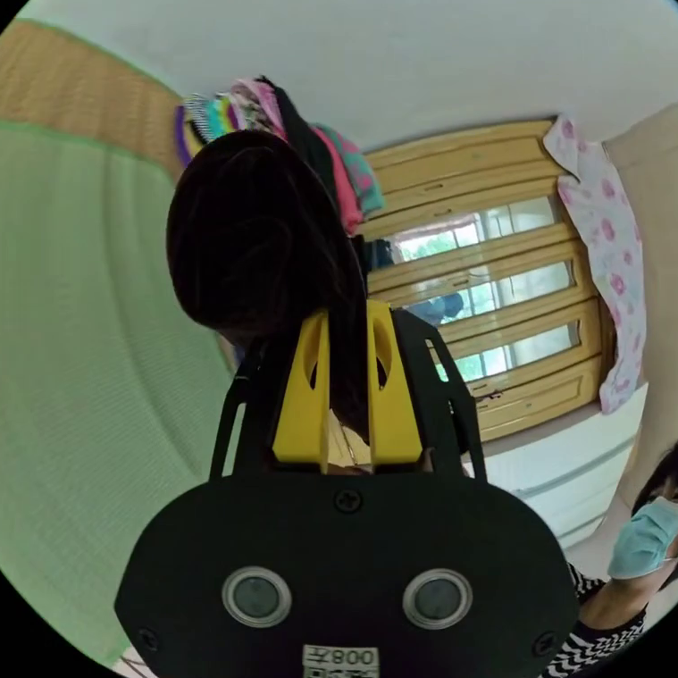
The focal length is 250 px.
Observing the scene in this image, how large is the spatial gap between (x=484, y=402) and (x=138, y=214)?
1808 millimetres

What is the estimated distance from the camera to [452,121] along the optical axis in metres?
0.91

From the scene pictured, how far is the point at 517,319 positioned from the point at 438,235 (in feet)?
2.29

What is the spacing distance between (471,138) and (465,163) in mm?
166

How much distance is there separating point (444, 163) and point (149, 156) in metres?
1.33

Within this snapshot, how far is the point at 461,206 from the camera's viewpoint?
43.94 inches

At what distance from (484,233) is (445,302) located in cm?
44.9

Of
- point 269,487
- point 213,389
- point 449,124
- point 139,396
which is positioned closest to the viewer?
point 269,487

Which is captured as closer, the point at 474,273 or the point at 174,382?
the point at 174,382

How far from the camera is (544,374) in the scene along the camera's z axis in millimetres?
1292

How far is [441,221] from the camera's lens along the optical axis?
1.16 metres

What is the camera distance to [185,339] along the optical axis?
44.6cm

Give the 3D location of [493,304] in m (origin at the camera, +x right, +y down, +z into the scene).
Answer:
(0.886, -0.185, 1.259)

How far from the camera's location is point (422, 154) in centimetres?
105.8

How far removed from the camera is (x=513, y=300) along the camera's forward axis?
1.23m

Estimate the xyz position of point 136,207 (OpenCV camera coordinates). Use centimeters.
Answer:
(-39.1, -23.6, 33.9)

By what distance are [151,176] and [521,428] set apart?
221.8 cm

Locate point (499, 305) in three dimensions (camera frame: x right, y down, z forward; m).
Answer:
(0.928, -0.174, 1.254)

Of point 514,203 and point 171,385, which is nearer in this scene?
point 171,385

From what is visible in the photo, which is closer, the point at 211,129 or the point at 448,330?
the point at 211,129

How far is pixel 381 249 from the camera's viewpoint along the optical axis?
127.0 centimetres

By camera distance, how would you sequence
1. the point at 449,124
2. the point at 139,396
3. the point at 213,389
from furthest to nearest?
1. the point at 449,124
2. the point at 213,389
3. the point at 139,396

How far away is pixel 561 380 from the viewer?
1.27 m
